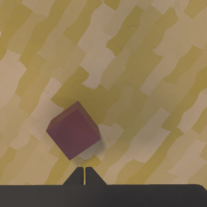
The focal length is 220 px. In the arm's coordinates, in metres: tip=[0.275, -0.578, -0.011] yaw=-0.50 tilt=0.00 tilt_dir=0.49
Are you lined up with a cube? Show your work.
Cube: at (73, 130)
Going straight down, the gripper lands at: (84, 145)
Offset right in the picture ~ -0.009 m
Offset up in the picture ~ 0.014 m
Picture right, in the arm's axes = (cos(yaw), sin(yaw)) = (cos(-0.50), sin(-0.50)) = (0.878, -0.479)
Picture up, in the arm's axes = (-sin(yaw), cos(yaw)) = (0.479, 0.878)
Move = offset right * picture right + offset up * picture up = -0.009 * (0.878, -0.479) + 0.014 * (0.479, 0.878) = (-0.001, 0.017) m
Target = tip + move = (0.275, -0.578) + (-0.001, 0.017) = (0.274, -0.561) m
Distance to move = sqrt((-0.001)**2 + 0.017**2) = 0.017 m
Lined up (within 0.02 m)? 0.017 < 0.02, so yes
